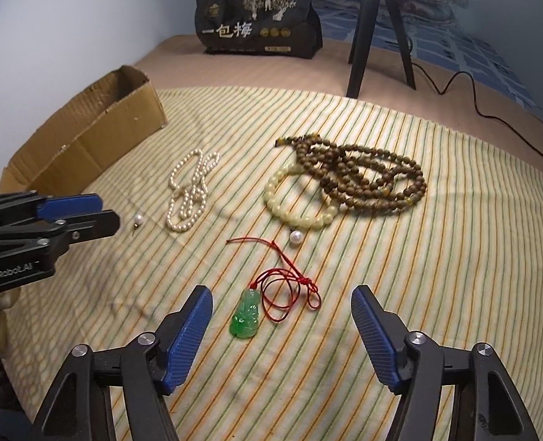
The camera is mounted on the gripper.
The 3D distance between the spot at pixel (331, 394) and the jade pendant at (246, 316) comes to 7 centimeters.
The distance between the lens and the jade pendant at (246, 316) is 14 centimeters.
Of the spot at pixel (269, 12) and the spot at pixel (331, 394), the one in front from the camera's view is the spot at pixel (331, 394).
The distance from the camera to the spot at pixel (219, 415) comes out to 11 centimeters.
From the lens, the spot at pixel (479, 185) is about 17 centimeters away.
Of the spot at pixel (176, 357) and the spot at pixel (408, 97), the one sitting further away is the spot at pixel (408, 97).
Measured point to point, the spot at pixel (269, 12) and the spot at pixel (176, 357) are 45 centimeters apart.
